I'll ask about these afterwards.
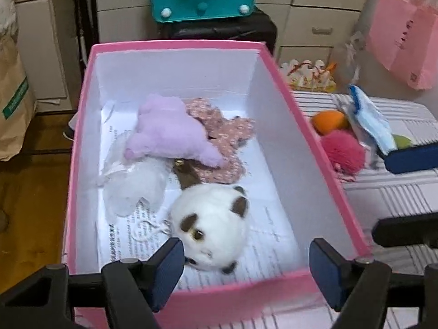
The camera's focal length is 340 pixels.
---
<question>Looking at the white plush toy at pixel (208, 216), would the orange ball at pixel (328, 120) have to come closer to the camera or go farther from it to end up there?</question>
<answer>closer</answer>
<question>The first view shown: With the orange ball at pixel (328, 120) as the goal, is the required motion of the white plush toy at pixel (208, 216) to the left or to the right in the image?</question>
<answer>right</answer>
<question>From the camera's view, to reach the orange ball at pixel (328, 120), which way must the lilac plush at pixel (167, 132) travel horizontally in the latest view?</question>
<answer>right</answer>
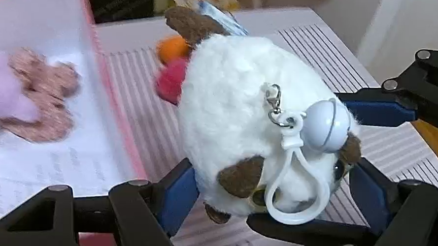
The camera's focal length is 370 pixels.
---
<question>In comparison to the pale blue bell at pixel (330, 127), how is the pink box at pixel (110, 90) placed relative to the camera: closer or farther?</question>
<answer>farther</answer>
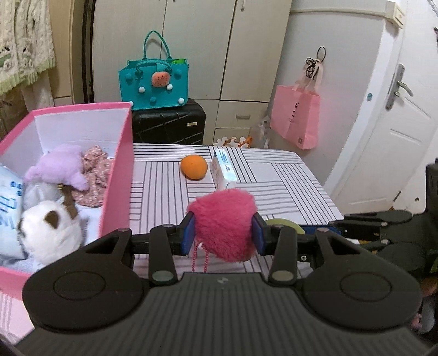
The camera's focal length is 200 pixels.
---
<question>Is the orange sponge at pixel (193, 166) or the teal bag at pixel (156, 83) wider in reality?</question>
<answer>teal bag</answer>
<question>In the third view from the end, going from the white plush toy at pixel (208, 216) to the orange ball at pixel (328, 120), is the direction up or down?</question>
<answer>up</answer>
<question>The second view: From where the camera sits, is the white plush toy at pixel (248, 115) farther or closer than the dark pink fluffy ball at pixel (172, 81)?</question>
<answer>closer</answer>
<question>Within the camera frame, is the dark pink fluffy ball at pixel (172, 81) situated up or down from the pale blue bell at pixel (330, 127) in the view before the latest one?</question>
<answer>up</answer>
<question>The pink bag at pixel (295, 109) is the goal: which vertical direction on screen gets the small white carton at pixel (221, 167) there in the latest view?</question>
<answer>up</answer>
